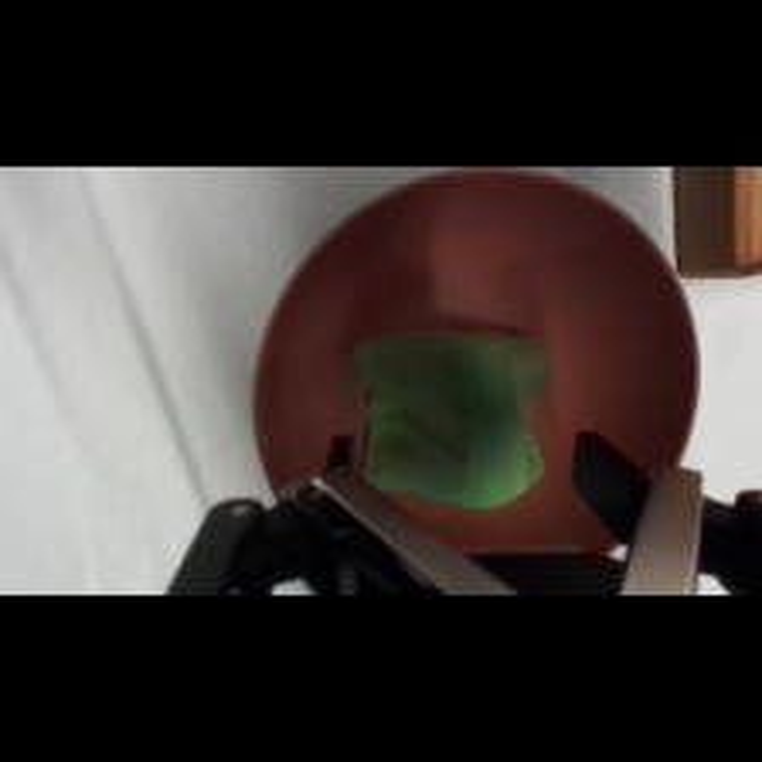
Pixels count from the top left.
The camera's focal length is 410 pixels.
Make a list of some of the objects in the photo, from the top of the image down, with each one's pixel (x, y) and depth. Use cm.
brown wooden box: [716, 209], 18.5 cm
red bowl: [542, 256], 18.1 cm

